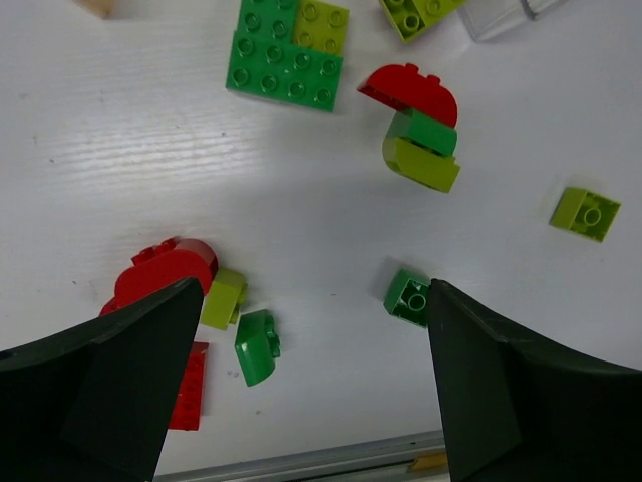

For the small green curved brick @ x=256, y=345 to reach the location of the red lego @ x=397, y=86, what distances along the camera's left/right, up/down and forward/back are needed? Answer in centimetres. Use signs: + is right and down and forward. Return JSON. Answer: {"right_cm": 8.9, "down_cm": -16.3, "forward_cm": -2.2}
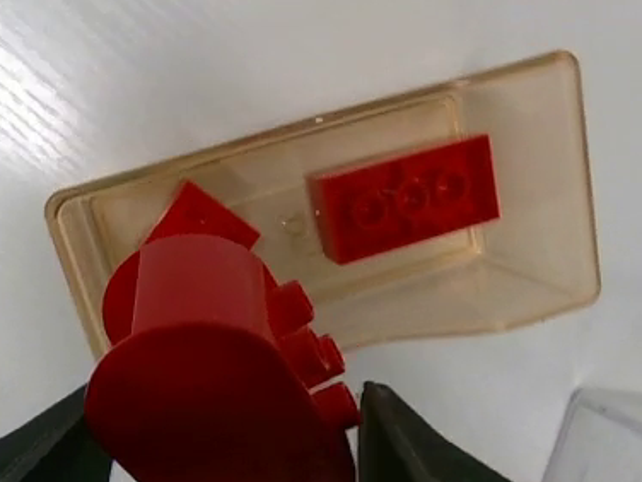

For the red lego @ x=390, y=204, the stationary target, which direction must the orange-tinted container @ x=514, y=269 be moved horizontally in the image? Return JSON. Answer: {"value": "left"}
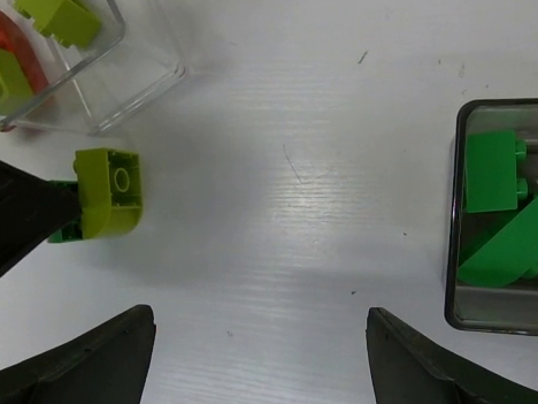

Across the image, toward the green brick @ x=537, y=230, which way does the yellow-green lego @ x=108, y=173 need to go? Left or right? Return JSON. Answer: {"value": "right"}
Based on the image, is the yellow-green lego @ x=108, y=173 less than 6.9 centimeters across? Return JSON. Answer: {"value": true}
